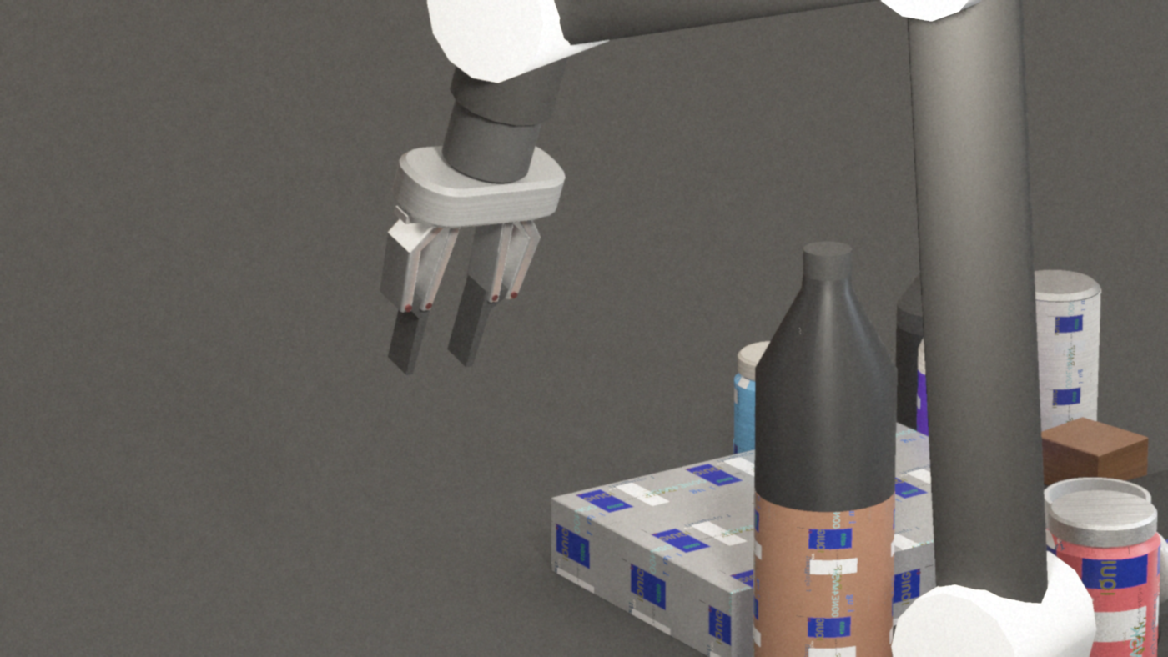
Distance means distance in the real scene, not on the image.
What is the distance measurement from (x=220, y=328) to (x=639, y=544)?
0.70 meters

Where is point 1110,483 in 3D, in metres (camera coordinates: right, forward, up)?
(0.354, 3.120, -0.104)

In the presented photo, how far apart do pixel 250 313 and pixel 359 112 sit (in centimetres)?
59.6

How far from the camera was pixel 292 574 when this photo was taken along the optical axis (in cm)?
317.9

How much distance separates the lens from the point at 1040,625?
2657 mm

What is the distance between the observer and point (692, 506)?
10.328ft

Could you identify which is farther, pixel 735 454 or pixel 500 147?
pixel 735 454

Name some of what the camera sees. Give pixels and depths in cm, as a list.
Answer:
- bottle (824, 473): 284.3 cm
- jar (1112, 565): 285.3 cm

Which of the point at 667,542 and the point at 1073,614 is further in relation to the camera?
the point at 667,542

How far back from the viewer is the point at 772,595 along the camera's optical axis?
9.465 feet

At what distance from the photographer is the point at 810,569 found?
2.86 metres

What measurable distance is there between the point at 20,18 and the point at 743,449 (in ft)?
5.03

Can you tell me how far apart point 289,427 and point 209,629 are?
40.0 centimetres

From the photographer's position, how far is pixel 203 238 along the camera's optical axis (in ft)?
12.85

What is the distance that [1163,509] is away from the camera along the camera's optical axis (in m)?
3.26

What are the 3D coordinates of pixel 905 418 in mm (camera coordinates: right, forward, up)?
(237, 3417, -67)

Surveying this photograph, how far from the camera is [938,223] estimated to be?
260.0 centimetres

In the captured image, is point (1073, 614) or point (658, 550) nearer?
point (1073, 614)
